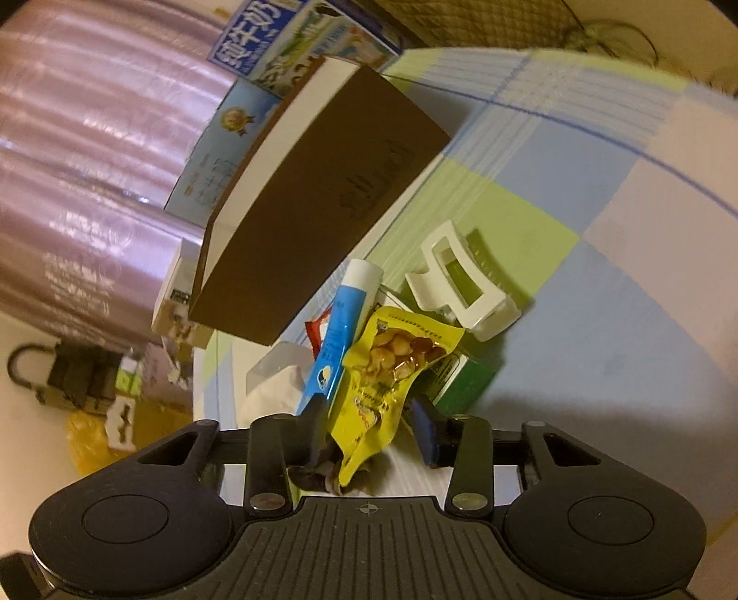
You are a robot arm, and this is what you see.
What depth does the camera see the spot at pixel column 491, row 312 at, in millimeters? Close to 180 mm.
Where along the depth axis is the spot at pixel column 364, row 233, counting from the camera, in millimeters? 348 mm, roughly.
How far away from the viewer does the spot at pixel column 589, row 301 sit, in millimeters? It's 163 mm away.
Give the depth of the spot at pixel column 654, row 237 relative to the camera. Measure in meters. Approximately 0.137 m.
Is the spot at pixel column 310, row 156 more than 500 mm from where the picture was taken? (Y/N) N
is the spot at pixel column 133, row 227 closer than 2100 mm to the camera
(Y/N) Y
